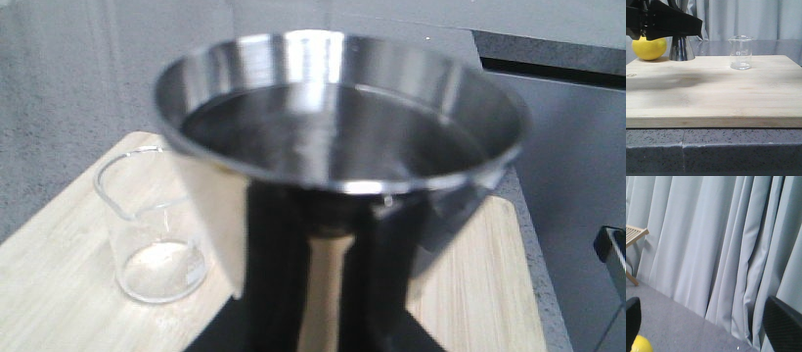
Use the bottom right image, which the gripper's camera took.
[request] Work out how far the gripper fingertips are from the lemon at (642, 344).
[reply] 0.287 m
